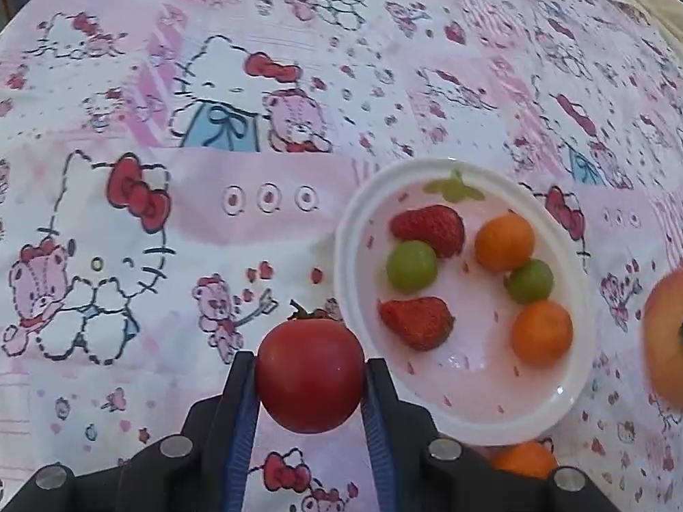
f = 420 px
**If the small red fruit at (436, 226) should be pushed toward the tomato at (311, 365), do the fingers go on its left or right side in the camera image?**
Right.

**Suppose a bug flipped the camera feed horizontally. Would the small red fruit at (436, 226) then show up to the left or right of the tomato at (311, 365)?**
Left.

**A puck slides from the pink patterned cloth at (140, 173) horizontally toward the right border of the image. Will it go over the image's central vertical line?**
Yes.

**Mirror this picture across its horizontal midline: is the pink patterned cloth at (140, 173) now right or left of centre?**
Left.

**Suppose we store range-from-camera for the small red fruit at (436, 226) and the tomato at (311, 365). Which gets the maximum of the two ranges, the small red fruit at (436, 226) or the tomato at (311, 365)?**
The small red fruit.

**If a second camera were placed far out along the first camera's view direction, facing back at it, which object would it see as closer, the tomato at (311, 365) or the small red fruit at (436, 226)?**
The small red fruit.

